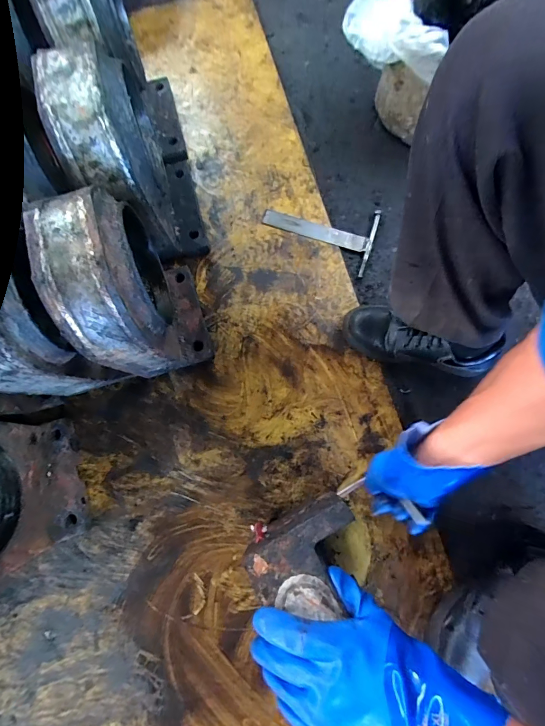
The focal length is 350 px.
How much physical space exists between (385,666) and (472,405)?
0.895 feet

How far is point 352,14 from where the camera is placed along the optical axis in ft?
2.103

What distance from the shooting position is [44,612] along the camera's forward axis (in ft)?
1.911

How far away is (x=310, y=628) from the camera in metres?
0.362

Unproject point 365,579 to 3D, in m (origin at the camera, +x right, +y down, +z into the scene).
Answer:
(0.156, 0.366, 0.582)

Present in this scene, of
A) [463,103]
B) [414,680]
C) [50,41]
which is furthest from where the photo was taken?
[50,41]

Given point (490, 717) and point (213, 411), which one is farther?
point (213, 411)

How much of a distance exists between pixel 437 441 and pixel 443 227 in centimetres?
24.0

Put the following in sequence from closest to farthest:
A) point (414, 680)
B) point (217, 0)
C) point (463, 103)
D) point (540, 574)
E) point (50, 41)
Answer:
point (463, 103) < point (414, 680) < point (540, 574) < point (50, 41) < point (217, 0)

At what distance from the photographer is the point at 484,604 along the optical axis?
1.694ft

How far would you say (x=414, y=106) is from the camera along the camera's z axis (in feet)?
2.379

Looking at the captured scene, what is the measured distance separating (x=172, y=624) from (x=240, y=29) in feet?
4.276

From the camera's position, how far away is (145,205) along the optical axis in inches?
21.04

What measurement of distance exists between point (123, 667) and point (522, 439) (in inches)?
26.80

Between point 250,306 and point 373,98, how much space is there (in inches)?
22.64

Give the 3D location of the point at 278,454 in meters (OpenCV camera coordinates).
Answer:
(0.011, 0.167, 0.631)

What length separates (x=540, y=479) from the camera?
23.70 inches

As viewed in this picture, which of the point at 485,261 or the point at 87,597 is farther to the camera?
the point at 87,597

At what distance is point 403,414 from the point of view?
2.107 feet

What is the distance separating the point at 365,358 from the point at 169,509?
452 mm

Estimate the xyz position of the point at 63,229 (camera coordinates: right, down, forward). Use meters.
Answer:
(-0.235, -0.150, 0.389)

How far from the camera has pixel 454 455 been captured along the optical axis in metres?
0.395
